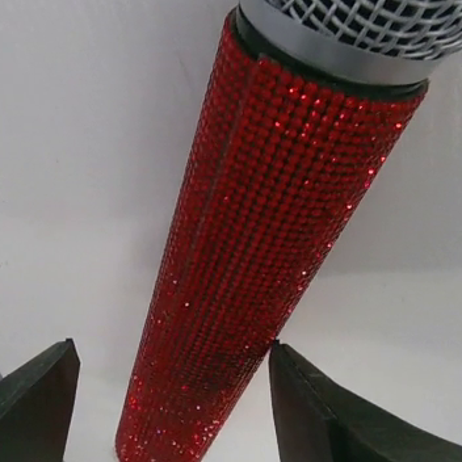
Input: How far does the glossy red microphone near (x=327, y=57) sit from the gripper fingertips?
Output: 9.3 centimetres
